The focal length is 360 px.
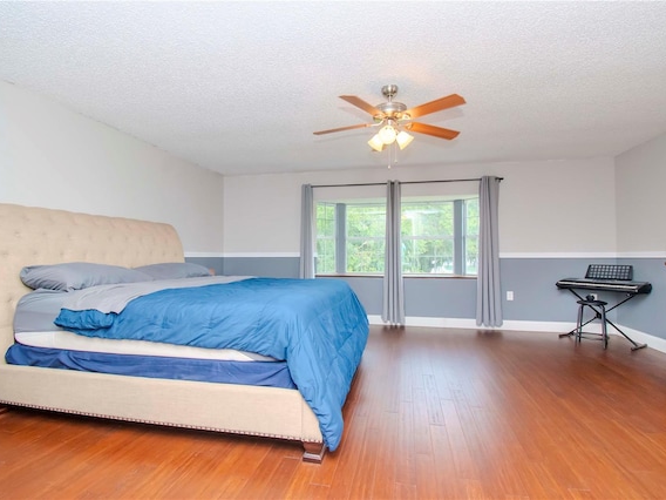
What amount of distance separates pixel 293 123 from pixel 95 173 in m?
1.87

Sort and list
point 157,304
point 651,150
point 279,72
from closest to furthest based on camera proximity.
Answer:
point 157,304
point 279,72
point 651,150

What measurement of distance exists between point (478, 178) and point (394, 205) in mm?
1176

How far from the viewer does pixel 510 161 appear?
4813 mm

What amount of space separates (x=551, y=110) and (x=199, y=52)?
2819 millimetres

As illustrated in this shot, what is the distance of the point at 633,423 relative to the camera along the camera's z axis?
2.16 m

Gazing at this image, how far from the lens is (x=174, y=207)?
4.42m

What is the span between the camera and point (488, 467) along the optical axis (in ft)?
5.67

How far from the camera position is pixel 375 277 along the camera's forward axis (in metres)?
5.28

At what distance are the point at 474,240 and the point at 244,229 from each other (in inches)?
135

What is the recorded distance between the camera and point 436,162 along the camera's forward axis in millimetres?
4876

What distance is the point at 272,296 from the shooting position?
226 centimetres

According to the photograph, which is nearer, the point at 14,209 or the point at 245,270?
the point at 14,209

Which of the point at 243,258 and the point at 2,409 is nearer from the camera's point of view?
the point at 2,409

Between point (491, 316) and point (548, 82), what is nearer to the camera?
point (548, 82)

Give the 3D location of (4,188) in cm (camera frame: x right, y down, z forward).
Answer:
(-232, -43, 255)

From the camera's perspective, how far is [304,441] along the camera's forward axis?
5.89 ft

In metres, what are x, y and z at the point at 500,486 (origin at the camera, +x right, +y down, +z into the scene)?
(0.73, 1.03, 1.59)

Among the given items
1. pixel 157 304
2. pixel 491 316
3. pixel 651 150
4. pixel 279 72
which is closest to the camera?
pixel 157 304

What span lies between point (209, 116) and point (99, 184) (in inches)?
47.9

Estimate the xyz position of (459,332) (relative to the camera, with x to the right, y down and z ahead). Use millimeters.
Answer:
(1624, 1066, 4678)

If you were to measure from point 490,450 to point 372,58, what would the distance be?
2327 millimetres

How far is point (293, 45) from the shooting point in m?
2.11
